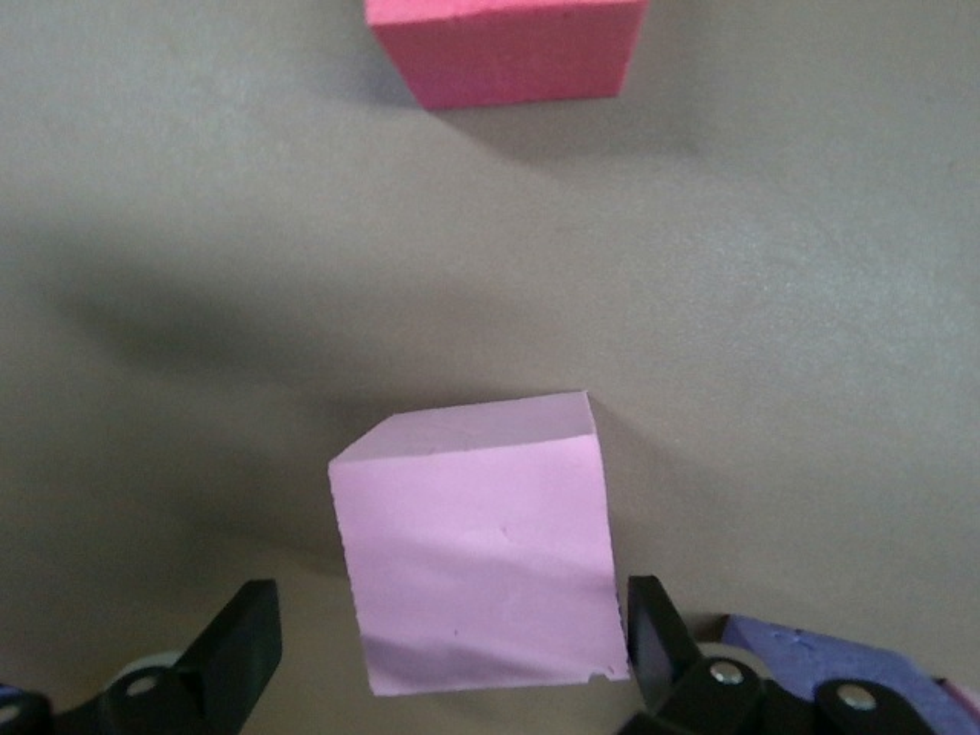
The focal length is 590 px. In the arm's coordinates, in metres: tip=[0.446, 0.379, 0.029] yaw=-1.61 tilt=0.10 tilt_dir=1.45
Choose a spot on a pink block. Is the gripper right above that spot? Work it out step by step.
Pink block: pixel (475, 559)
Spot straight below the gripper: (454, 585)
Offset right in the image ~ 0.009 m
Offset up in the image ~ 0.020 m
Image right, in the arm's axes = (cos(yaw), sin(yaw)) = (cos(-1.61), sin(-1.61)) = (-0.039, -0.999)
Image up, in the arm's axes = (-sin(yaw), cos(yaw)) = (0.999, -0.039)
Move = offset right * image right + offset up * image up = 0.009 * (-0.039, -0.999) + 0.020 * (0.999, -0.039) = (0.020, -0.010) m
Goal = tip + move = (0.446, 0.379) + (0.020, -0.010) = (0.466, 0.369) m
Length of the move = sqrt(0.020**2 + (-0.010)**2) = 0.022 m
Lined up (within 0.02 m)? 0.022 >= 0.02, so no
